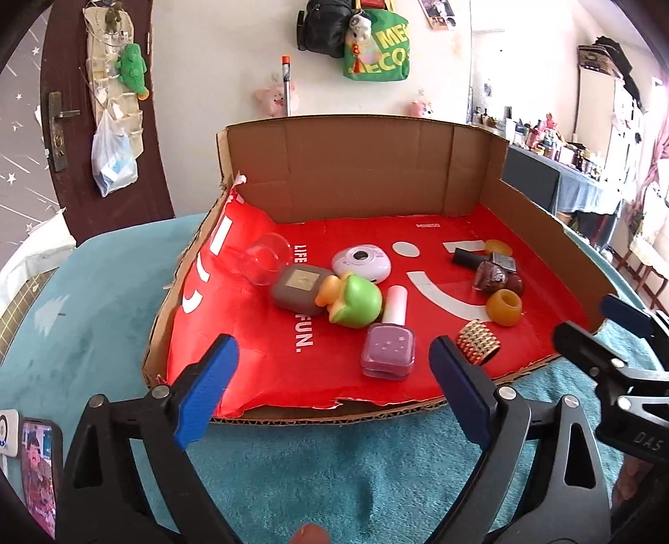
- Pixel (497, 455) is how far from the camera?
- Maybe 1.6 inches.
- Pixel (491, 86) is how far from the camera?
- Maybe 42.9 inches.
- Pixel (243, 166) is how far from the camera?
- Maybe 11.1 inches.
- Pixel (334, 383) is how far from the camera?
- Maybe 6.3 inches.
